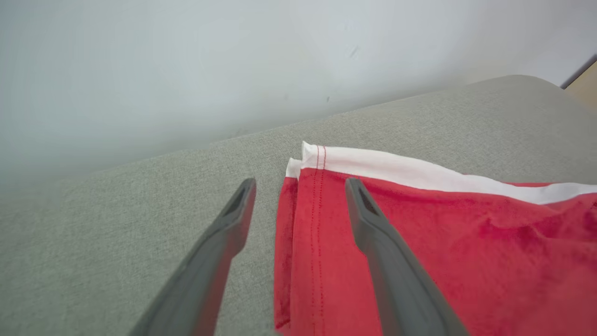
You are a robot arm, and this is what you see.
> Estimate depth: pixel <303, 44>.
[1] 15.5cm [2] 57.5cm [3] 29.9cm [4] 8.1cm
3
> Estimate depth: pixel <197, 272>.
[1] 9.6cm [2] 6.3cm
2
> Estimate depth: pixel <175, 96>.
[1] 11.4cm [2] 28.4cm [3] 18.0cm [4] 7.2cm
2
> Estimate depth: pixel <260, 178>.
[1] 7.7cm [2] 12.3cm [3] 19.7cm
3
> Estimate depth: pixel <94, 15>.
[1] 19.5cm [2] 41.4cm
1
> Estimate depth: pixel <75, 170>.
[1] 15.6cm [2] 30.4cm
2
